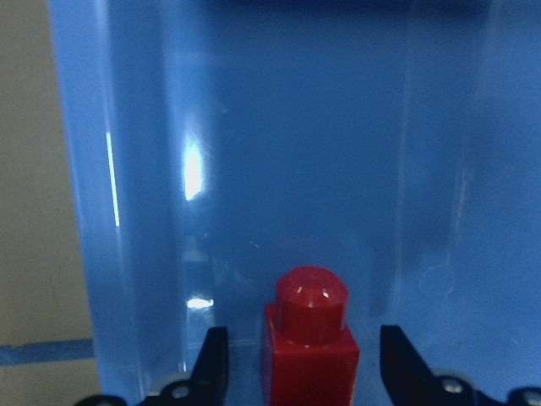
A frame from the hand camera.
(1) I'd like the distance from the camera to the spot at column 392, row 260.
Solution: The spot at column 392, row 260 sits about 17.8 centimetres away.
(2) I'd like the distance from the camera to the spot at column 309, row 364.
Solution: The spot at column 309, row 364 sits about 14.9 centimetres away.
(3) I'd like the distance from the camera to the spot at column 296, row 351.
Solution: The spot at column 296, row 351 sits about 14.8 centimetres away.
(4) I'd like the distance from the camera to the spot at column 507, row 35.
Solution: The spot at column 507, row 35 sits about 15.3 centimetres away.
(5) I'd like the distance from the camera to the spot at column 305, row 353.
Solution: The spot at column 305, row 353 sits about 14.8 centimetres away.
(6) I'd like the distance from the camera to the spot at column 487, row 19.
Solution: The spot at column 487, row 19 sits about 15.0 centimetres away.
